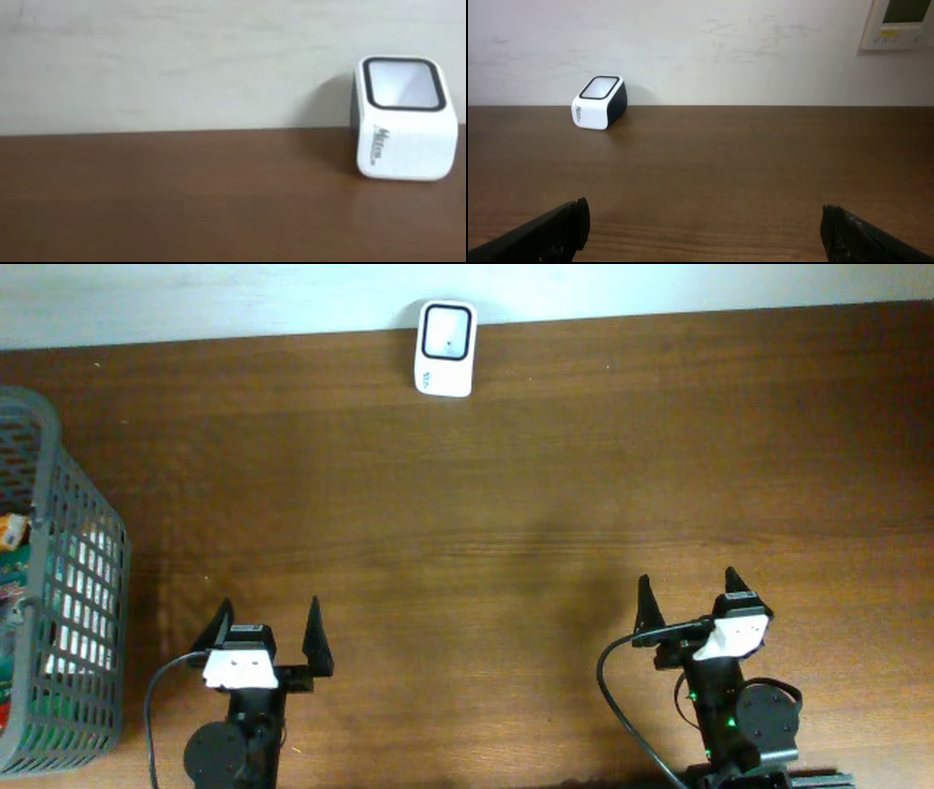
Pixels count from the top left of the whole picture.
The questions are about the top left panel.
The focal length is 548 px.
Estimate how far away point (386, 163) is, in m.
0.519
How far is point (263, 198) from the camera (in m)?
0.500
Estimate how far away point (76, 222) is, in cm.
46.1
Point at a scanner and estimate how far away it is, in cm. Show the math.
Position in the image: (406, 118)
Edges: (352, 118), (456, 118)
Size in pixels = 456 − 352 = 104 px
Actual size ≈ 9.4 cm
Depth = focal length × actual size / size in pixels = 548 × 9.4 / 104 = 49.5 cm
